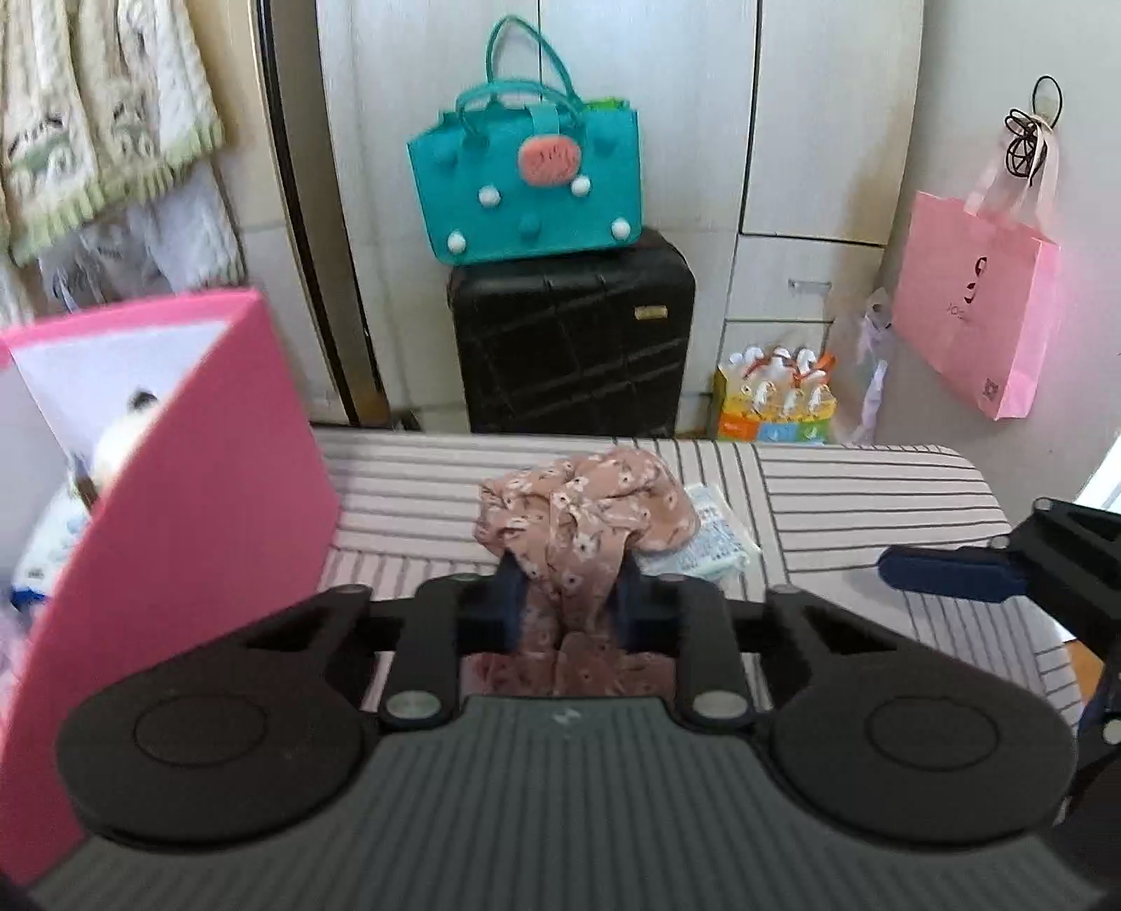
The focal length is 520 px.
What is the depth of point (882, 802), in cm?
3.8
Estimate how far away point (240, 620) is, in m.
0.131
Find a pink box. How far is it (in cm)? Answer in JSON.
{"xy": [211, 532], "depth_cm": 12.1}
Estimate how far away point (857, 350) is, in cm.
92.2
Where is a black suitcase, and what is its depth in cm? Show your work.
Pixel: (578, 343)
Edges: (461, 368), (690, 327)
Size in the image = sqrt((690 - 461)^2 + (368 - 327)^2) = 233 px
Physical size: about 34.2 cm
Depth = focal length * physical size / size in the image = 520 * 34.2 / 233 = 76.3 cm
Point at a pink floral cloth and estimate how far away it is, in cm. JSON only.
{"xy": [569, 517], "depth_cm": 13.5}
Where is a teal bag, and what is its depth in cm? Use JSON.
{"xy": [543, 179], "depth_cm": 60.3}
